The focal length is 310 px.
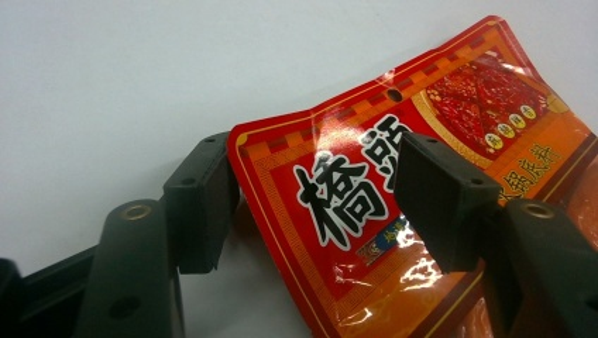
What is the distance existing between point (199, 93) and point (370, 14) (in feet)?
0.384

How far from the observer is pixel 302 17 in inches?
6.55

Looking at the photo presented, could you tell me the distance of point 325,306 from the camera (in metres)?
0.092

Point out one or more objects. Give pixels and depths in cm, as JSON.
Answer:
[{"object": "red-orange sauce packet", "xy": [363, 292], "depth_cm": 9.6}, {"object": "white table", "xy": [141, 69], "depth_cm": 12.6}]

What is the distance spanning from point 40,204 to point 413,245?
12.1 cm

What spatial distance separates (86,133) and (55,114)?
0.044 ft

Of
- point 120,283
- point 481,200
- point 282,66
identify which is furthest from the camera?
point 282,66

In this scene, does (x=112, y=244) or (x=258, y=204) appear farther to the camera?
(x=258, y=204)

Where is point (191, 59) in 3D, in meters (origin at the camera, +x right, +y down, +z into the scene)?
(-0.048, -0.048, 0.135)

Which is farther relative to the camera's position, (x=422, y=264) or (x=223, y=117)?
(x=223, y=117)

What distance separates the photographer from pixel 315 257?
0.098 m

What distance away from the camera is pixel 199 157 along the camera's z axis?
0.085m

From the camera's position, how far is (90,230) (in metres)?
0.094

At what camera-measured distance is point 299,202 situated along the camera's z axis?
103mm

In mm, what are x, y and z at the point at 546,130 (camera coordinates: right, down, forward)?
(121, -19, 148)

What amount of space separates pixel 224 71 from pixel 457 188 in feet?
0.347

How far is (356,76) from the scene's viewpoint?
0.154 m

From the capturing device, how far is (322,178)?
11.2cm
